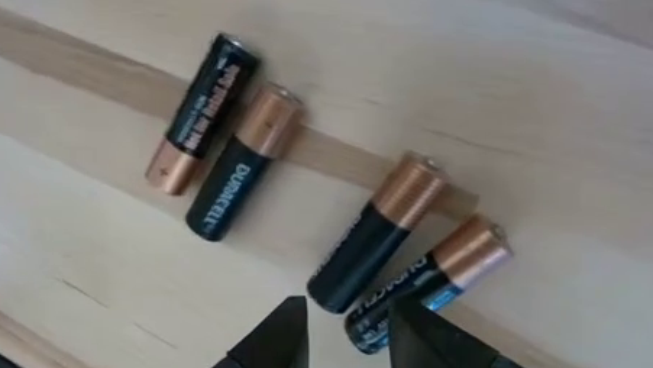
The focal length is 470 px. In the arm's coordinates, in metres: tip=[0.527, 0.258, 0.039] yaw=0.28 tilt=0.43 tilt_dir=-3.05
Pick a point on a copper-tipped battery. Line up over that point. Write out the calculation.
Copper-tipped battery: at (395, 210)
Spot straight below the gripper: (369, 291)
Error right in the picture ≈ 0.005 m
Error up in the picture ≈ 0.022 m
Picture right, in the arm's axes = (cos(yaw), sin(yaw)) = (cos(0.28), sin(0.28)) = (0.961, 0.276)
Picture up, in the arm's axes = (-sin(yaw), cos(yaw)) = (-0.276, 0.961)
Move = error right × picture right + error up × picture up = 0.005 × (0.961, 0.276) + 0.022 × (-0.276, 0.961) = (-0.001, 0.023) m
New position = tip + move = (0.527, 0.258) + (-0.001, 0.023) = (0.526, 0.281) m
Distance to move = √((-0.001)² + 0.023²) = 0.023 m
Lined up before moving (within 0.02 m)? 0.023 ≥ 0.02, so no
